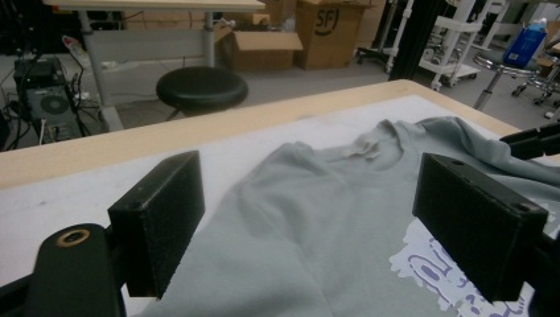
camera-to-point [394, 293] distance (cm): 20
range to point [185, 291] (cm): 18
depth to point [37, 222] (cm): 21
